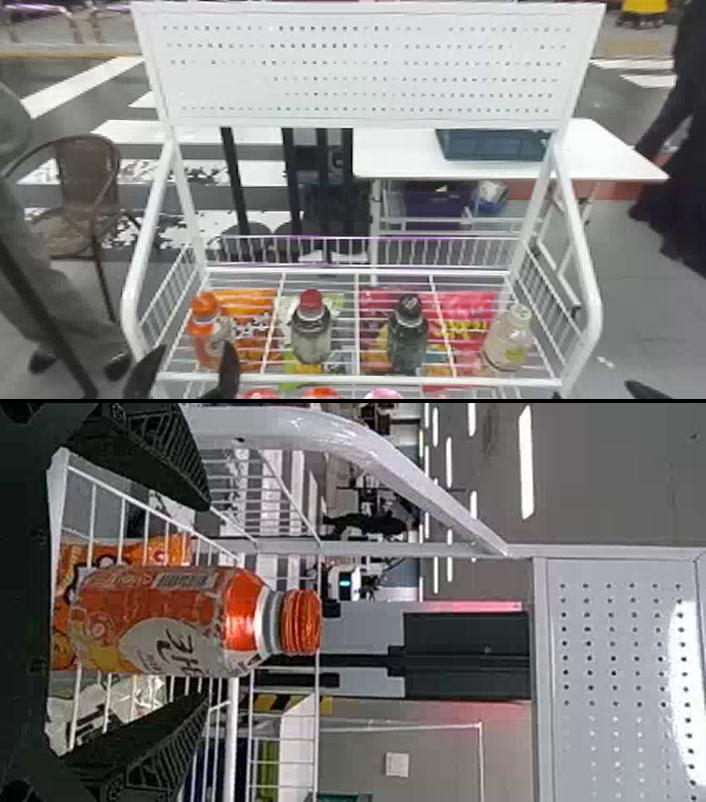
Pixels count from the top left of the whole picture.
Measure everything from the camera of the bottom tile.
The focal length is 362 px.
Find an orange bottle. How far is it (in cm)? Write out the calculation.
Location: (167, 619)
Opposite edges: (67, 618), (319, 624)
Apparent size = sqrt((319 - 67)^2 + (624 - 618)^2) = 252 px
True size ≈ 13.4 cm
Depth = focal length * true size / apparent size = 362 * 13.4 / 252 = 19.2 cm
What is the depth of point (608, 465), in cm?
260.7
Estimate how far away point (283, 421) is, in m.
0.176
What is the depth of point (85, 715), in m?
0.373
